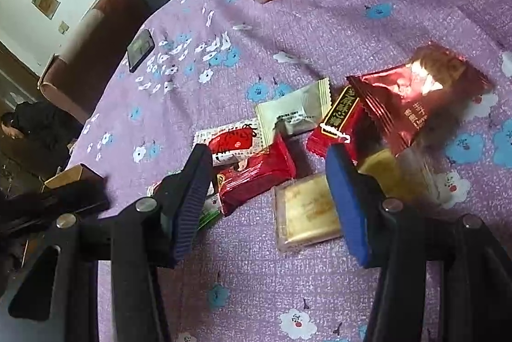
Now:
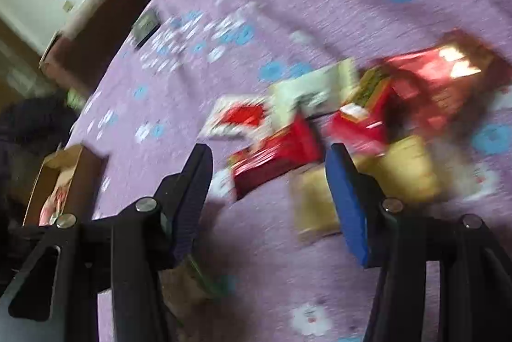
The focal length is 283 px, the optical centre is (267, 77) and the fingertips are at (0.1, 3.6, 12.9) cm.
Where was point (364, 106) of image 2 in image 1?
[342, 122]
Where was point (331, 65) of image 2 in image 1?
[311, 85]
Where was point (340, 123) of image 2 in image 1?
[320, 139]
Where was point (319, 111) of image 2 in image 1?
[299, 129]
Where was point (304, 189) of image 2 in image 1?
[288, 202]
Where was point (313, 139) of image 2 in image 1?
[293, 156]
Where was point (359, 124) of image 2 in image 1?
[338, 139]
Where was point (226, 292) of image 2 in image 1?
[219, 301]
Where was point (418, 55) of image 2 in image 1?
[392, 71]
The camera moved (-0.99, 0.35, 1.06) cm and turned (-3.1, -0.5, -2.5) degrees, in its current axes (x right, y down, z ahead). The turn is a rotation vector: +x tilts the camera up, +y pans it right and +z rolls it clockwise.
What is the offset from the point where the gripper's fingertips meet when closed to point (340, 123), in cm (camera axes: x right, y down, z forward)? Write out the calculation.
Same point in image 1: (320, 139)
Lens distortion: too large to triangulate
Estimated depth ≈ 13.9 cm
Right of the camera = (x − centre x) × depth / focal length = (340 − 267) × 13.9 / 283 = 3.6 cm
Down from the camera = (y − centre y) × depth / focal length = (123 − 77) × 13.9 / 283 = 2.3 cm
From the fingertips = (right, down, depth) − fingertips = (3.6, 2.3, 13.9) − (0.1, 3.6, 12.9) = (3.5, -1.3, 1.0) cm
Between the fingers? maybe
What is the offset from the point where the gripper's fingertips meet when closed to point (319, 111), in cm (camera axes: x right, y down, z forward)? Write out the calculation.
Same point in image 1: (299, 129)
Lens distortion: small
With the camera's turn undone = (299, 129) rotated by (3.1, 0.5, 2.5) degrees = (299, 115)
Shift in x = 299 − 319 = -20 px
Pixels from centre = 299 − 267 = 32 px
Depth = (focal length × move right − pixels from centre × move ahead) / shift = (283 × (-0.99) − 32 × 1.06) / (-20) = (-280.17 − 33.92) / (-20) = -314.09 / (-20) = 15.7 cm
Right of the camera = (x − centre x) × depth / focal length = (319 − 267) × 15.7 / 283 = 2.9 cm
Down from the camera = (y − centre y) × depth / focal length = (111 − 77) × 15.7 / 283 = 1.9 cm
From the fingertips = (right, down, depth) − fingertips = (2.9, 1.9, 15.7) − (0.1, 3.6, 12.9) = (2.8, -1.7, 2.8) cm
Between the fingers? no
